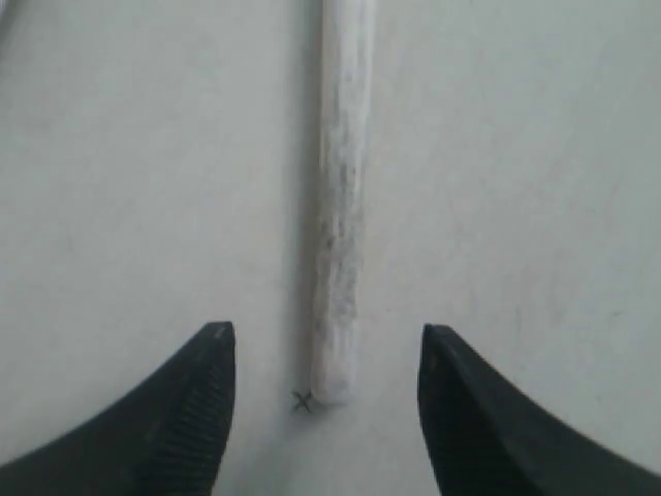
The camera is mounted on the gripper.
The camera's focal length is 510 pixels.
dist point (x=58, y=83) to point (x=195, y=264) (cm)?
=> 6.0
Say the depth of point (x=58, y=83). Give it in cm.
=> 13.5
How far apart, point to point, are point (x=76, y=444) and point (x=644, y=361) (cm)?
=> 17.2
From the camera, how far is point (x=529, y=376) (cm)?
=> 16.6
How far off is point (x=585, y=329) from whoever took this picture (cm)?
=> 16.5
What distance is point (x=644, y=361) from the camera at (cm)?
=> 16.9
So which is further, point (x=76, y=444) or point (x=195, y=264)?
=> point (x=195, y=264)
